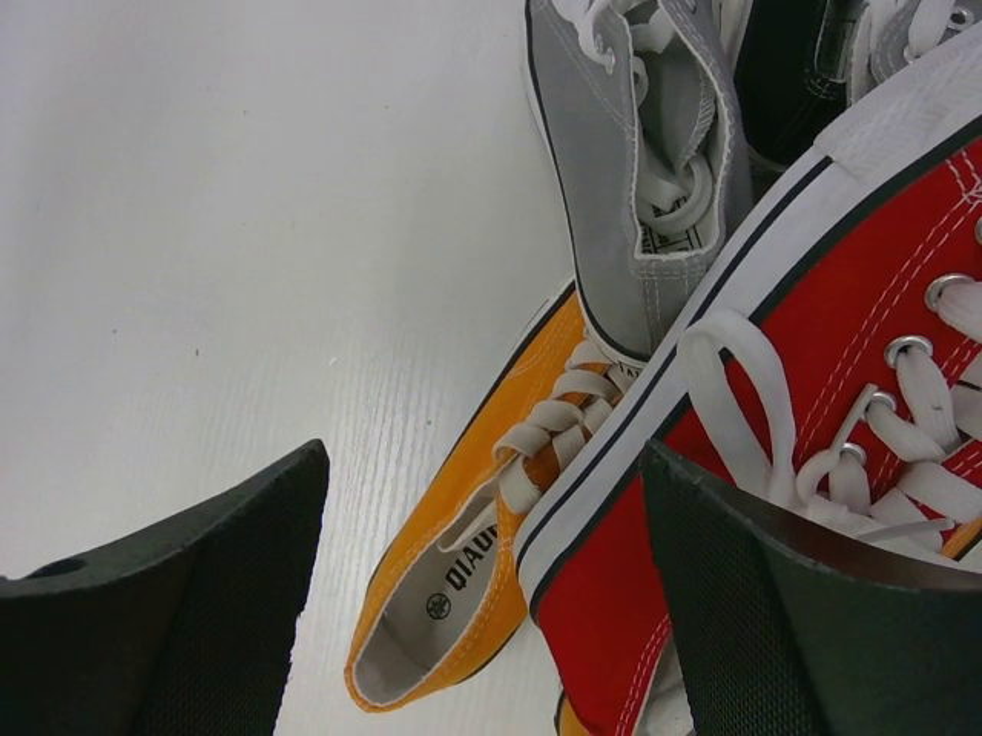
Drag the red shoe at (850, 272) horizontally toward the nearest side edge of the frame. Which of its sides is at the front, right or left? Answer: right
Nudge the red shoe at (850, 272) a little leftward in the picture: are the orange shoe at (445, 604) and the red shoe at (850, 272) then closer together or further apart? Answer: closer together
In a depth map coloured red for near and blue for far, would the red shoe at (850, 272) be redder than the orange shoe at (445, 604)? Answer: yes
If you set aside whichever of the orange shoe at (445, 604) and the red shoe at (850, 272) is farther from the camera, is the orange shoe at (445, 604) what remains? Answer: no
